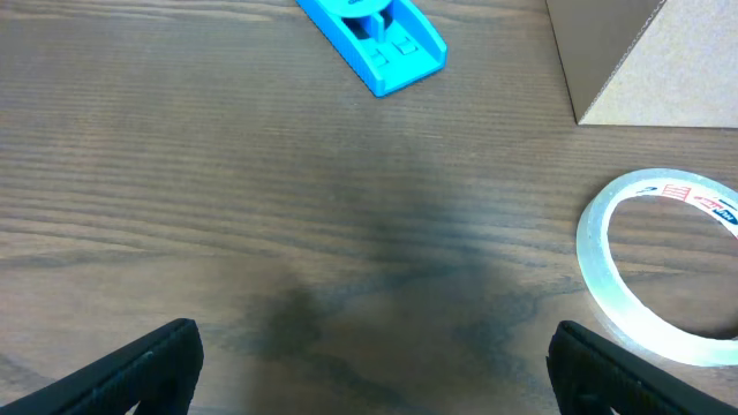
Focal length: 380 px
- Give the depth of point column 24, row 311 relative to the camera. Report lengths in inches.
- The depth is 7.0 inches.
- How far do you reckon point column 661, row 219 is from point column 566, row 359? Report lengths in inches.
- Roughly 5.9 inches in a straight line.
- Is point column 247, row 84 further away from the camera than point column 661, row 219? True or false?
- True.
- i need the depth for point column 403, row 83
Report lengths in inches.
- I'd estimate 9.0 inches.
